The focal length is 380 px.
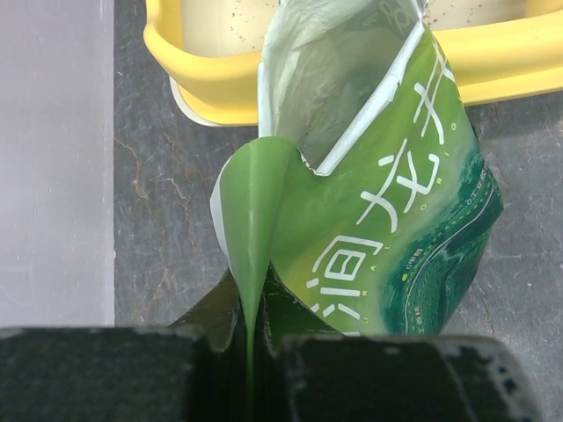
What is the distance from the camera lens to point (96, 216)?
1.687 ft

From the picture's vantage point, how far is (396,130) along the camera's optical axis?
0.157 metres

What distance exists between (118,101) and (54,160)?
12.2 centimetres

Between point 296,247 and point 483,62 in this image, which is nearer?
point 296,247

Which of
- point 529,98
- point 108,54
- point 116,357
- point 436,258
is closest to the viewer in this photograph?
point 116,357

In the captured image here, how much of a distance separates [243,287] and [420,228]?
0.130 meters

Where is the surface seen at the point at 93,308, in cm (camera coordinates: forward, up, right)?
(51.1, -13.6, -26.2)

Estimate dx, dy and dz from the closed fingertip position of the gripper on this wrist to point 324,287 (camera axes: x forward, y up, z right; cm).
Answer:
(2.7, -1.6, 3.1)

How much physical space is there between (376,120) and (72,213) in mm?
462

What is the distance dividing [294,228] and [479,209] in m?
0.131

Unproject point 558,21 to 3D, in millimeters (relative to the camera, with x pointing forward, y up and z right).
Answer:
(220, 105, 153)

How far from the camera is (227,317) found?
83 mm

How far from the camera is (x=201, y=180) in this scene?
0.457 m

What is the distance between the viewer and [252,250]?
100mm

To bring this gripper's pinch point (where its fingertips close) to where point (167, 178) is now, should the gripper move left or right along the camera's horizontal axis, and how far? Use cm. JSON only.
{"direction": "left", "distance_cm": 13.5}

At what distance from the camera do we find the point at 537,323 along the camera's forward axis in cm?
31.4

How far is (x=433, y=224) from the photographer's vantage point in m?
0.205

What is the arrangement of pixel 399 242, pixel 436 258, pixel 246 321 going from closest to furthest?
pixel 246 321, pixel 399 242, pixel 436 258

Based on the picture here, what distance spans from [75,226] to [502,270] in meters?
0.486

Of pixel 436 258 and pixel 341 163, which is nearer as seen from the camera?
pixel 341 163

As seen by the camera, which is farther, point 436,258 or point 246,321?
point 436,258

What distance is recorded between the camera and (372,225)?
0.582ft

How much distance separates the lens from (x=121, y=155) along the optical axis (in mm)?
518

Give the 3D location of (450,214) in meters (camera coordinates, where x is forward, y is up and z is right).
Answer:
(0.206, -0.002, 0.089)

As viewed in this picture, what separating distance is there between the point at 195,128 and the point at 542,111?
13.59 inches

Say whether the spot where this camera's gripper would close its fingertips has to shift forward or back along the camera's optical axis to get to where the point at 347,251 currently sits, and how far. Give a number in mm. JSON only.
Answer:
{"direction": "forward", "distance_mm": 28}

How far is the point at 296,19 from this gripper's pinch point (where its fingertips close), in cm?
10.3
